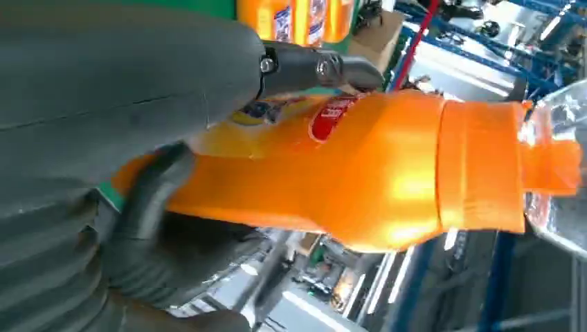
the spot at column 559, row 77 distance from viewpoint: 2.4 m.
